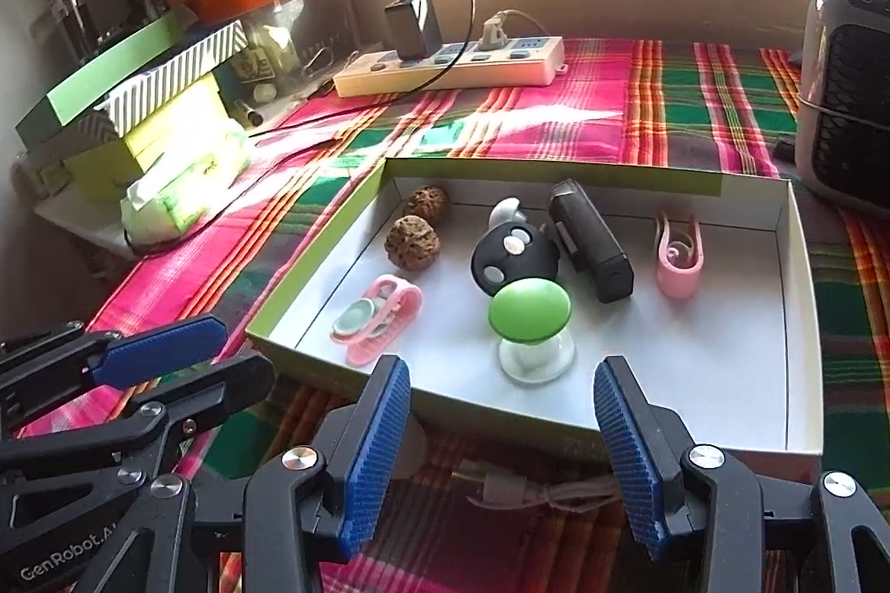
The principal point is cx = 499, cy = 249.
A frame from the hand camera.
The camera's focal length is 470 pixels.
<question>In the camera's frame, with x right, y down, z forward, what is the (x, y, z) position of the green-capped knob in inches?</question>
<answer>(0.5, 0.9, 7.2)</answer>
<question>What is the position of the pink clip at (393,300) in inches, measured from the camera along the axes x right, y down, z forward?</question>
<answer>(-1.9, 0.9, 8.5)</answer>
